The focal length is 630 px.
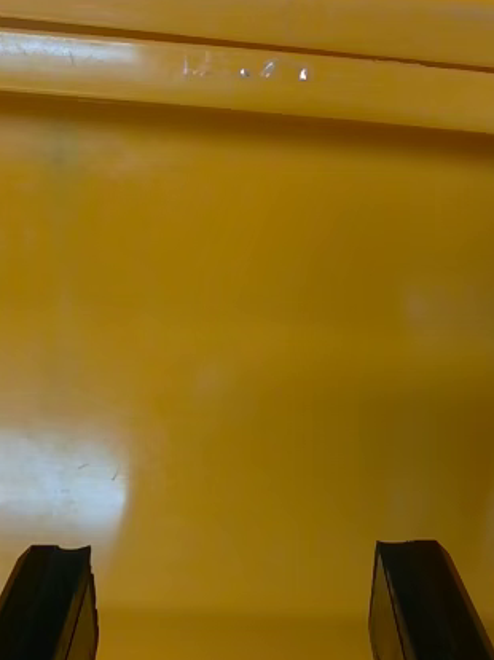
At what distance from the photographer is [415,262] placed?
0.239 m

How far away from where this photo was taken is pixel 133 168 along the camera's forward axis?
22.2 centimetres

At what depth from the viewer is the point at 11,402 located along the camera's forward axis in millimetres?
257

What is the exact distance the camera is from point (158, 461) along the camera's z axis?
0.270 meters

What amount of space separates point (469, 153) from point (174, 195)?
10.9cm

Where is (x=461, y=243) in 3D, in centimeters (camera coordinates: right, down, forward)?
(8.2, -3.3, 23.7)

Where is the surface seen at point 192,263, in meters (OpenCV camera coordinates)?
(-0.021, -0.025, 0.236)

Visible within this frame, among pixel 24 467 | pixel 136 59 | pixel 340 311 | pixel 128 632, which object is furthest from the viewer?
pixel 128 632

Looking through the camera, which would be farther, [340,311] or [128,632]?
[128,632]

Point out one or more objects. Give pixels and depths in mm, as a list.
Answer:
- bin floor (257, 333): 249 mm

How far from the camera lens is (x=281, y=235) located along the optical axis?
23.3 centimetres

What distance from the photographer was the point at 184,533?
11.21 inches

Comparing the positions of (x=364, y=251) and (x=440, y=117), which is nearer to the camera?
(x=440, y=117)

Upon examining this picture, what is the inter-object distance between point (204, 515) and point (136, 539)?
3.3 cm

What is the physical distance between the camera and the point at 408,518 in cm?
28.6

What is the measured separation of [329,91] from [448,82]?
31mm

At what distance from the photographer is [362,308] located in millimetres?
246

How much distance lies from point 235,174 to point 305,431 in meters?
0.111
